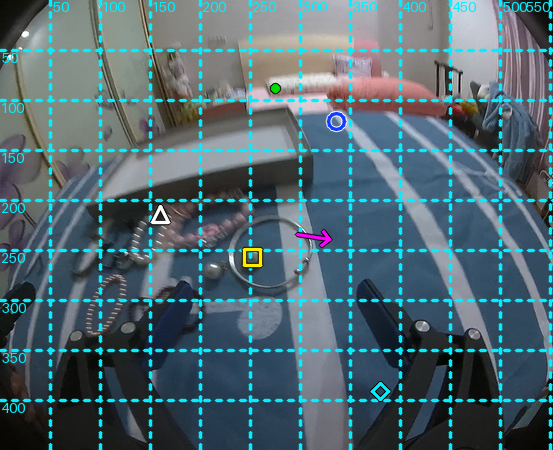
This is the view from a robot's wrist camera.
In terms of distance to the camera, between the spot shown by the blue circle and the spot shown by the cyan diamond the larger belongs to the spot shown by the blue circle.
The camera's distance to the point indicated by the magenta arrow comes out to 6.9 in.
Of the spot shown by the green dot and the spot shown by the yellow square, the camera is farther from the spot shown by the green dot.
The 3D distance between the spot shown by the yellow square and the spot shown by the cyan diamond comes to 5.3 in.
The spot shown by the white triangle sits 8.8 in from the camera.
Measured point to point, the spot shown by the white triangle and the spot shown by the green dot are 68.6 in apart.
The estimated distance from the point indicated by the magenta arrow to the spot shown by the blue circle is 11.1 in.
